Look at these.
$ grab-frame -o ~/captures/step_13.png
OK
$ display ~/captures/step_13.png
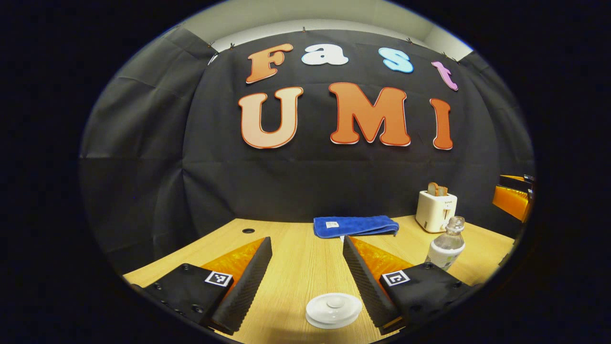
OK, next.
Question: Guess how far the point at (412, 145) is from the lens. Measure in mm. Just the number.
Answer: 568

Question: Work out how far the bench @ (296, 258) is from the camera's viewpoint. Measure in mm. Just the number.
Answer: 417

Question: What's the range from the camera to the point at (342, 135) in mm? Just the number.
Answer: 621

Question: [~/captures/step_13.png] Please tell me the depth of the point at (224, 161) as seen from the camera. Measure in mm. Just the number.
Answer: 681

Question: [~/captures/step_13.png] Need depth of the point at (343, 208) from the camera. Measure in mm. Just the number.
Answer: 678

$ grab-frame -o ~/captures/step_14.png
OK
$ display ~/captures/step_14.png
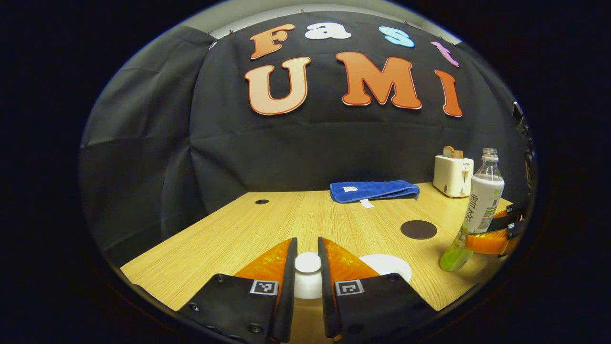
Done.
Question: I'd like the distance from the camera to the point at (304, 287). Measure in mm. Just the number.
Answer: 76

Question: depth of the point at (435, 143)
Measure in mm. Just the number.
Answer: 505

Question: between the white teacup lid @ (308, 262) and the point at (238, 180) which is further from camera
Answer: point at (238, 180)

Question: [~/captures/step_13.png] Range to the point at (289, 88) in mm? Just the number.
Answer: 615

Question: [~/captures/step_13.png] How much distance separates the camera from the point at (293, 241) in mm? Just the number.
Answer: 539

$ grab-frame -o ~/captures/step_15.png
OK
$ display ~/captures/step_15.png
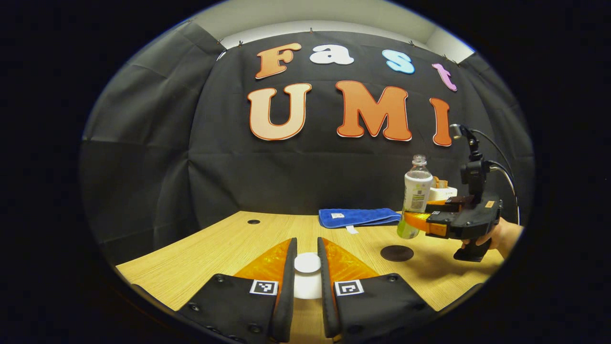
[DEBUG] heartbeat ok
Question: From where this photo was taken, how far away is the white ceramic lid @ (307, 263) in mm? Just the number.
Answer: 99

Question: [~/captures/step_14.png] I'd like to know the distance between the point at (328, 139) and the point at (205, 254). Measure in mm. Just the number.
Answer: 630

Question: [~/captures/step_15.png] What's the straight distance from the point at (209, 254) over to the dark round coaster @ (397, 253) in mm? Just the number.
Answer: 525

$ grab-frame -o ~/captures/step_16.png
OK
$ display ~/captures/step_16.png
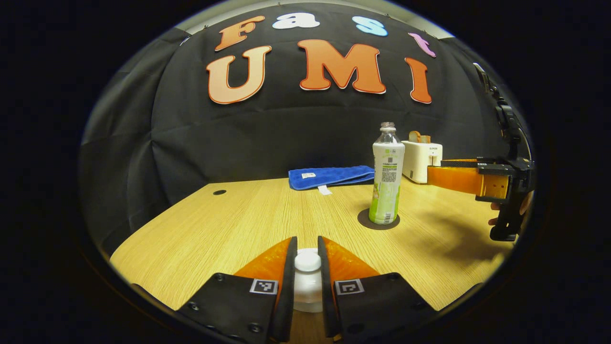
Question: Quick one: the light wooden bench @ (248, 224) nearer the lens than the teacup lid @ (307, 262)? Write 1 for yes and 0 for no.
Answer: 0

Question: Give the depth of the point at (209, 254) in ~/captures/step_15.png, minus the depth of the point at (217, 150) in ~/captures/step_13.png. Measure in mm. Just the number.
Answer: -365

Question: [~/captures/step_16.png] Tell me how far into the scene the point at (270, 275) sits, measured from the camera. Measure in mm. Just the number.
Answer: 77

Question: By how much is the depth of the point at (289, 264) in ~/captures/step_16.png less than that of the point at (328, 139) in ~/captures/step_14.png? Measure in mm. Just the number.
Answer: 541

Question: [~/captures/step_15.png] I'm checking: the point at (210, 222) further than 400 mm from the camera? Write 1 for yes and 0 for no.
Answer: 1

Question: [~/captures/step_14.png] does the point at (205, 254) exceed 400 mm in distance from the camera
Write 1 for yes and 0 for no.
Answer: 0

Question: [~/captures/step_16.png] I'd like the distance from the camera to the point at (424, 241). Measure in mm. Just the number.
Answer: 203

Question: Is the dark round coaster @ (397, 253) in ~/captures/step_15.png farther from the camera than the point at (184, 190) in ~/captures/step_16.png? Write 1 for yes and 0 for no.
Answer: 0

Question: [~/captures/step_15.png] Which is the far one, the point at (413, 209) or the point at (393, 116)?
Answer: point at (393, 116)

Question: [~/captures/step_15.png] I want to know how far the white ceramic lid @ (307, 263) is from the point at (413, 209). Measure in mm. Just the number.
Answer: 279

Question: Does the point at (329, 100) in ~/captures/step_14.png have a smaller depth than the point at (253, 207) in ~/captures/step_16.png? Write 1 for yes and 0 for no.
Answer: 0

